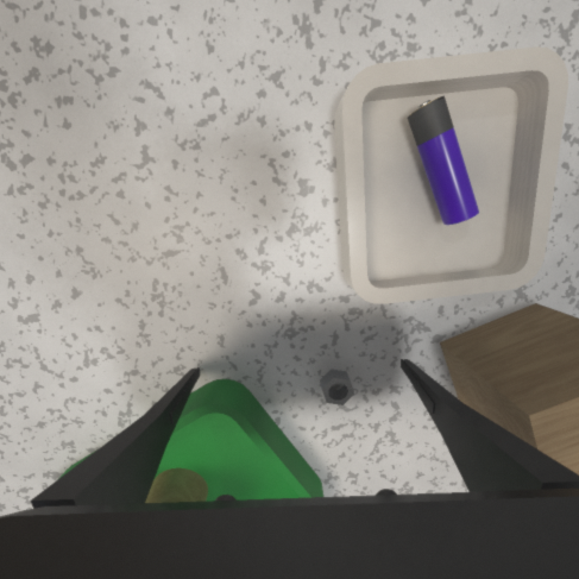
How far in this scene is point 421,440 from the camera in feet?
0.541

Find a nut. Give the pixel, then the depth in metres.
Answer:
(340,392), 0.150 metres

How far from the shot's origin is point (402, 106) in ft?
0.364

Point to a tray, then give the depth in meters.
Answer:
[498,158], 0.118 meters

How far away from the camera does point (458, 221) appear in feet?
0.370

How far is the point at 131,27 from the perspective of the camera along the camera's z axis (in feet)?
0.340

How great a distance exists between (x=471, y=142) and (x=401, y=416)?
0.150m

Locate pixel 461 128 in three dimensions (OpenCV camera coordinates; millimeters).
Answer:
(77, -71, 114)

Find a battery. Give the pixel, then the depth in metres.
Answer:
(444, 161), 0.105 metres

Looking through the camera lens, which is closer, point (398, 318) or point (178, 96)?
point (178, 96)

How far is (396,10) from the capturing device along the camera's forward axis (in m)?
0.104

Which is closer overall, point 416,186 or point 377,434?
point 416,186

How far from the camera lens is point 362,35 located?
10.6 cm

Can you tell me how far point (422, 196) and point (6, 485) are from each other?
290mm

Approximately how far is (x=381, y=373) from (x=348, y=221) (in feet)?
0.299

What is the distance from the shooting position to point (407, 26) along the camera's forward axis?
4.15 inches

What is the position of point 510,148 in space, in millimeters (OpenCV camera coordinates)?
(101, -64, 116)

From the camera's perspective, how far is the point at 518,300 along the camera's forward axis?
141 millimetres

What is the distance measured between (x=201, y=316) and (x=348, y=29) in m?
0.145

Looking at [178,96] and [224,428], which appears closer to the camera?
[178,96]

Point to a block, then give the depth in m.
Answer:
(549, 386), 0.099 m
